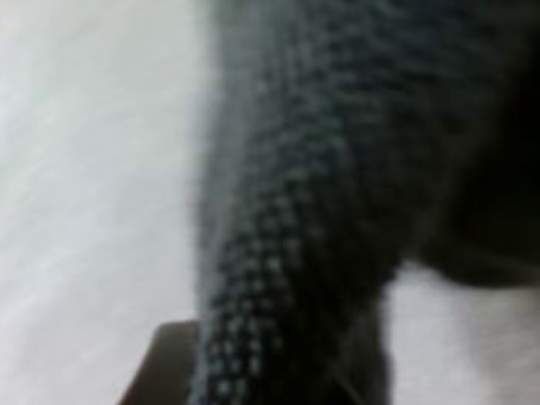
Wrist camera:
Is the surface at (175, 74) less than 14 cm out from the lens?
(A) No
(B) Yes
A

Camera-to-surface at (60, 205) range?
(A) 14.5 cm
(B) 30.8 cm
B

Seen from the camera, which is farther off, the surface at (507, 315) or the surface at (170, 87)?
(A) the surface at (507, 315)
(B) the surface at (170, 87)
B

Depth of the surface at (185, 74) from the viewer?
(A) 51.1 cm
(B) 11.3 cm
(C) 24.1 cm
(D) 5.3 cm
C

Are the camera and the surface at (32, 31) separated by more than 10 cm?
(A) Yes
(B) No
A

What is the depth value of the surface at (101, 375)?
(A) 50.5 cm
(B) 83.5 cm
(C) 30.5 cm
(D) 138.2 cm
C

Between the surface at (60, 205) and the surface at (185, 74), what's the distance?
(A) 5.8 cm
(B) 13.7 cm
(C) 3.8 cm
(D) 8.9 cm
D

